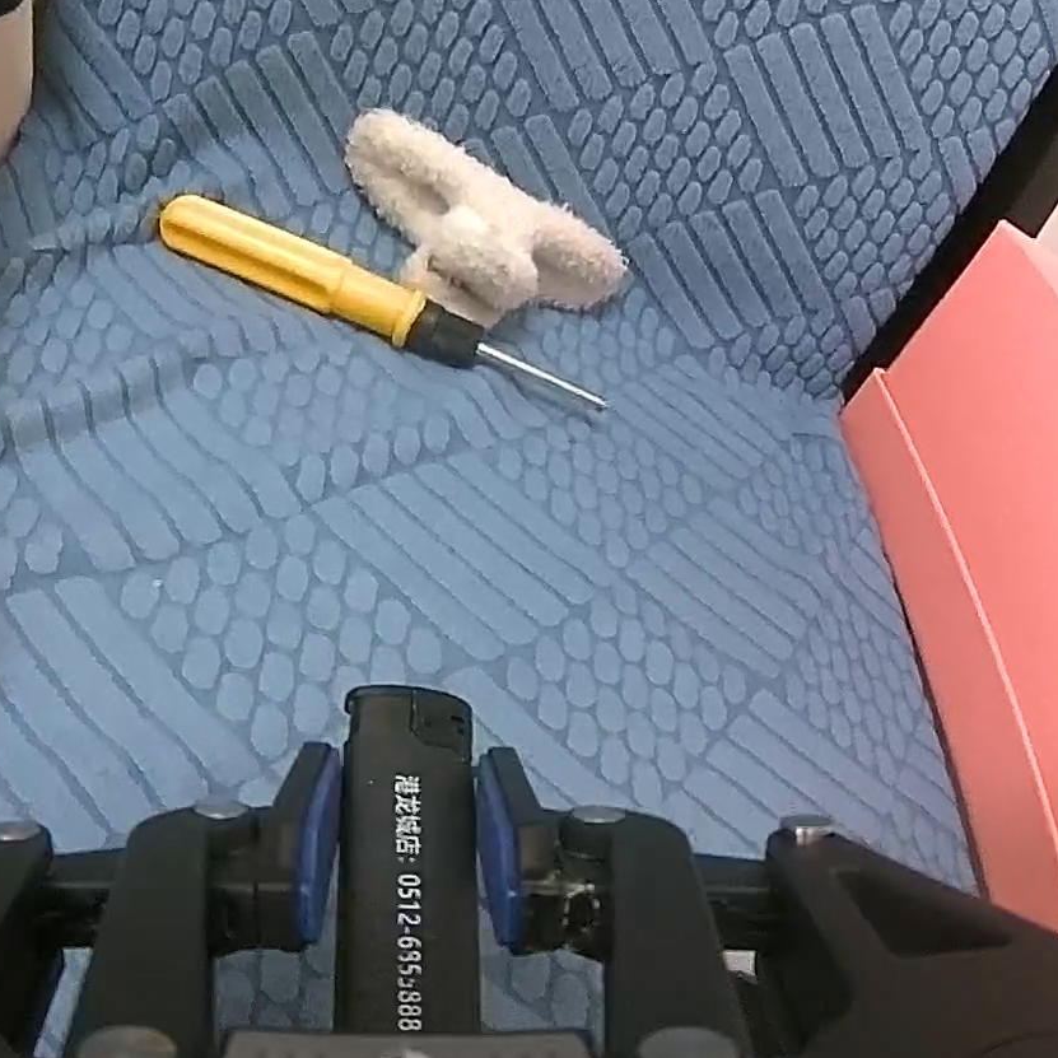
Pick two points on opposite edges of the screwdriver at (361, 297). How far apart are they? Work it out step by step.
True span: about 16.9 cm
Edges: (160, 211), (608, 404)
Span in pixels = sqrt((608 - 160)^2 + (404 - 211)^2) = 488 px
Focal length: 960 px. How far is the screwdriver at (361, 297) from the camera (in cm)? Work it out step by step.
Distance = focal length * true span / span in pixels = 960 * 16.9 / 488 = 33.2 cm
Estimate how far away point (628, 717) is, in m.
0.258
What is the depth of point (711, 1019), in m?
0.064
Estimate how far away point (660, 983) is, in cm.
6.9
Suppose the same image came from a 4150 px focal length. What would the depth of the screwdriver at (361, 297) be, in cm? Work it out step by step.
Distance = focal length * true span / span in pixels = 4150 * 16.9 / 488 = 143.7 cm
